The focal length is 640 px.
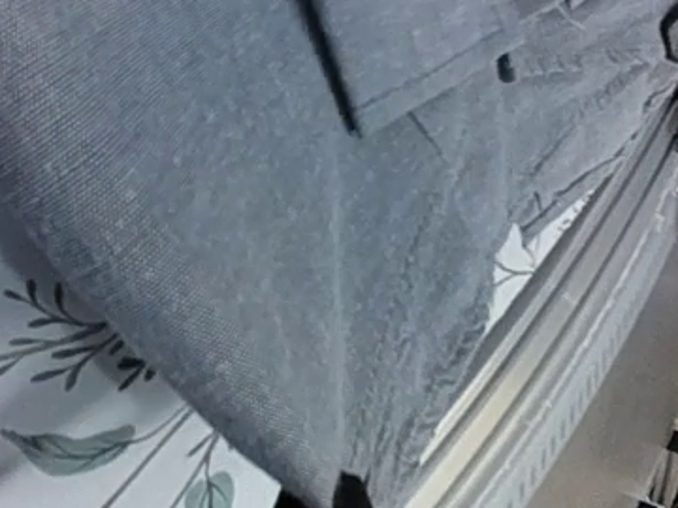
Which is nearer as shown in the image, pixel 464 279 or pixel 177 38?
pixel 177 38

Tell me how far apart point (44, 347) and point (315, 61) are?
77 millimetres

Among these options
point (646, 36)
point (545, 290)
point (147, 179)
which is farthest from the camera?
point (545, 290)

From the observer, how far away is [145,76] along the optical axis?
0.326ft

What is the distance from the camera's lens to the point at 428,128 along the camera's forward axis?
6.18 inches

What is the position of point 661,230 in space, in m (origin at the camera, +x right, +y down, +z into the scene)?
(0.219, -0.011, 0.399)

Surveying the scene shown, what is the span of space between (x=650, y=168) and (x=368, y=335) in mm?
280

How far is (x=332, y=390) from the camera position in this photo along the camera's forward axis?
138 mm

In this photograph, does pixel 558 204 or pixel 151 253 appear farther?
pixel 558 204

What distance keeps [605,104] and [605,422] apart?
10.14 inches

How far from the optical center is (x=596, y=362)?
342 mm

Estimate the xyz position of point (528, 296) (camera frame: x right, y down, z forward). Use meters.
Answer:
(0.075, 0.018, 0.249)

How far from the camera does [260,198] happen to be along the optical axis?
0.12 meters

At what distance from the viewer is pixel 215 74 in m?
0.11

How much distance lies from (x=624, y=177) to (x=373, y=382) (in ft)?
0.74

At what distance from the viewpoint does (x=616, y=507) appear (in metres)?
0.54

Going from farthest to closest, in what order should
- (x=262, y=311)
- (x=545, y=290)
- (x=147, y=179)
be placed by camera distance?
(x=545, y=290)
(x=262, y=311)
(x=147, y=179)

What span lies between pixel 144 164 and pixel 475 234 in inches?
3.93

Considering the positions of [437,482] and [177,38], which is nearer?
[177,38]

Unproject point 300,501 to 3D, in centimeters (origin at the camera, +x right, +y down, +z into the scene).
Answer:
(-0.5, 3.5, 8.6)

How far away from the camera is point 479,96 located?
6.69 inches

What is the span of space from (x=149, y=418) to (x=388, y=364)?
2.30 inches

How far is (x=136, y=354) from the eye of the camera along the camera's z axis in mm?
120
